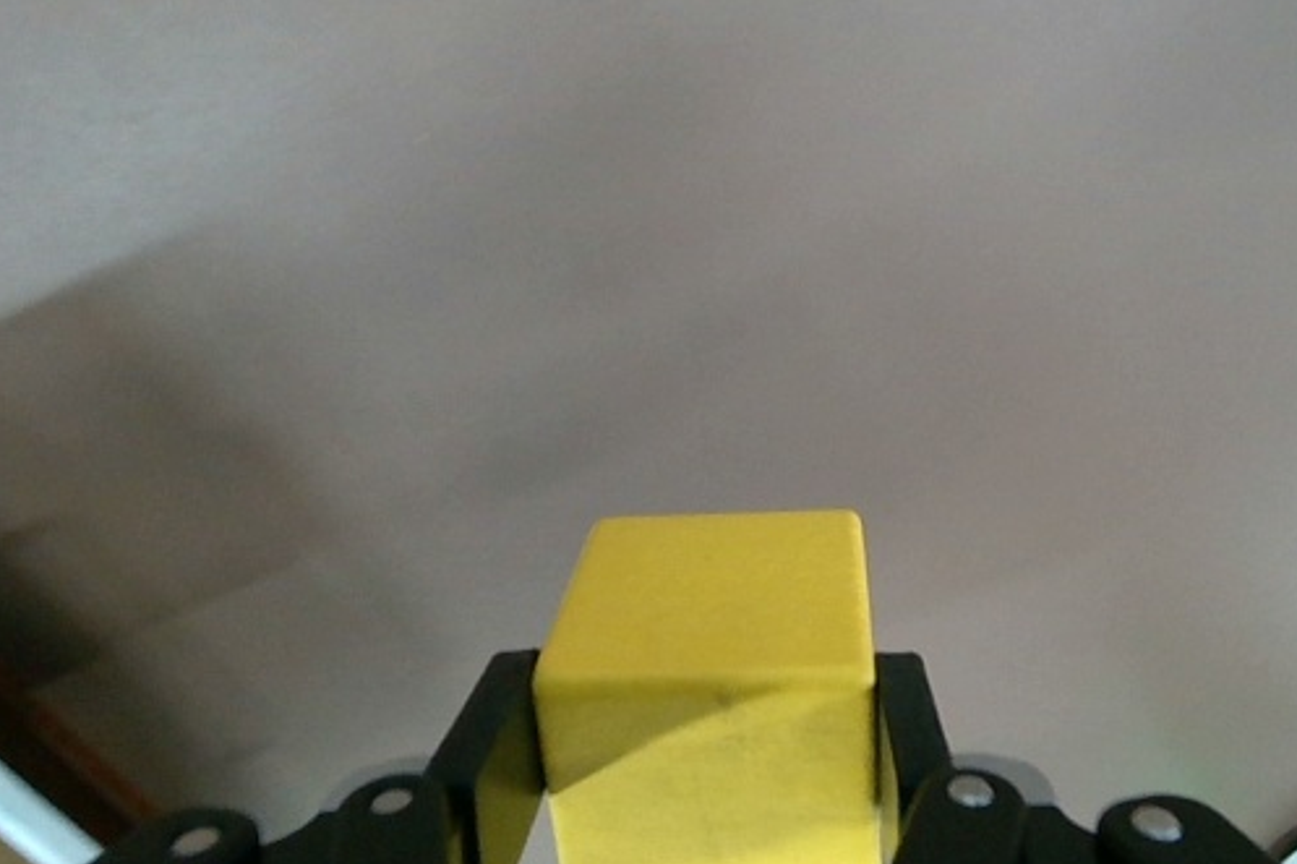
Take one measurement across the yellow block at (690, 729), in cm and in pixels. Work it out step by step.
Physical span ≈ 4.8 cm
Edge pixels: (542, 747), (876, 708)
Apparent span = √((876 - 542)² + (747 - 708)²) = 336 px
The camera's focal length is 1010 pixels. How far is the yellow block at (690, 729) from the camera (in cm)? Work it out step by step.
Depth = focal length × physical span / apparent span = 1010 × 4.8 / 336 = 14.4 cm
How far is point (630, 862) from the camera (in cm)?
14.7
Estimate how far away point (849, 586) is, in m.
0.156
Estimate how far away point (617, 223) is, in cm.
43.0
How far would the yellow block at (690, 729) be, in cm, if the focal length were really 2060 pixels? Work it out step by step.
Depth = focal length × physical span / apparent span = 2060 × 4.8 / 336 = 29.4 cm
